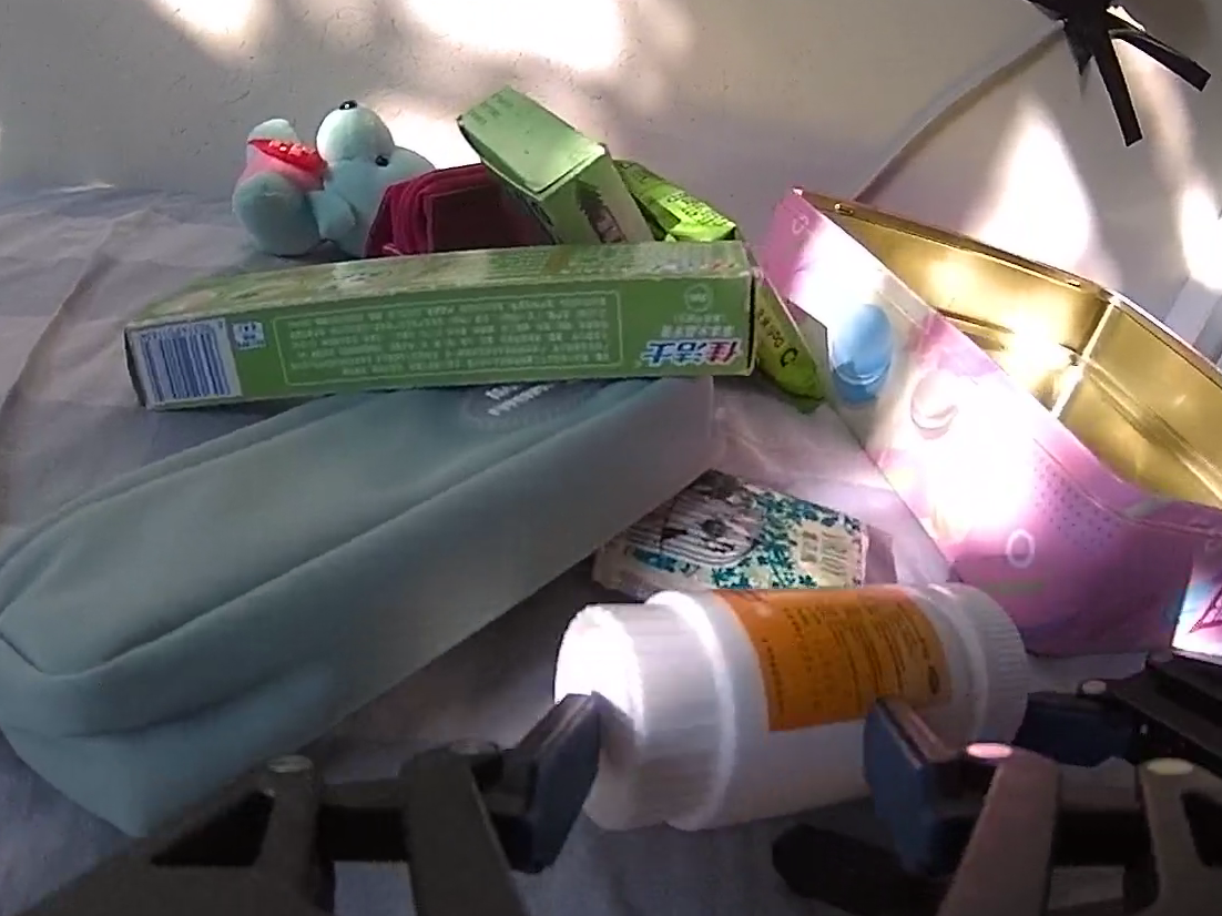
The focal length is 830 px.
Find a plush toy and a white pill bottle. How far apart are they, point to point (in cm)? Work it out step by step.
Plush toy: at (297, 195), depth ≈ 30.7 cm
White pill bottle: at (741, 696), depth ≈ 14.6 cm
Difference across the image ≈ 25.9 cm
Depth difference = 30.7 - 14.6 = 16.1 cm
Total distance = √(difference across the image² + depth difference²) = √(25.9² + 16.1²) = 30.5 cm
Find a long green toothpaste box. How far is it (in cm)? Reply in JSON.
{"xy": [569, 311], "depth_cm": 22.0}
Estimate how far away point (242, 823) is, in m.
0.078
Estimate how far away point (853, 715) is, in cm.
15.7
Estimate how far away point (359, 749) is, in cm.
16.6
